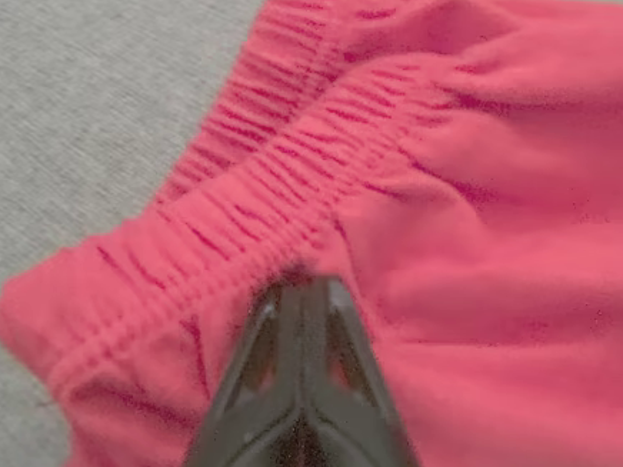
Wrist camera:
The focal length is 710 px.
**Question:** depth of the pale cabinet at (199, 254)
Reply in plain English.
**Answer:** I can't find the pale cabinet in this picture.

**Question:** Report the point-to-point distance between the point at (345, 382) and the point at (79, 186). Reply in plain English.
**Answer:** My estimate is 11.1cm.

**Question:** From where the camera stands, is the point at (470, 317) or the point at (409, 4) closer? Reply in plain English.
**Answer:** The point at (470, 317), I think.

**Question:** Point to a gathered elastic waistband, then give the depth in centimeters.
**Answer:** (279, 177), 12.5cm

